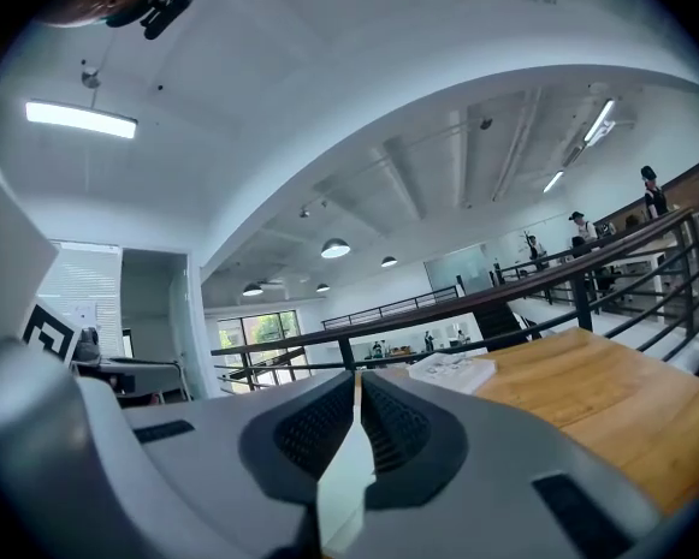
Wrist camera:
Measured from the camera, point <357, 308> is 703.7cm away.
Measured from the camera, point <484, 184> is 412.8cm away.
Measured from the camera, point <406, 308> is 628.8cm away.
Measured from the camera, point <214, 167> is 212.9cm away.
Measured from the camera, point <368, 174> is 350.4cm away.
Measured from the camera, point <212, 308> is 427.5cm away.
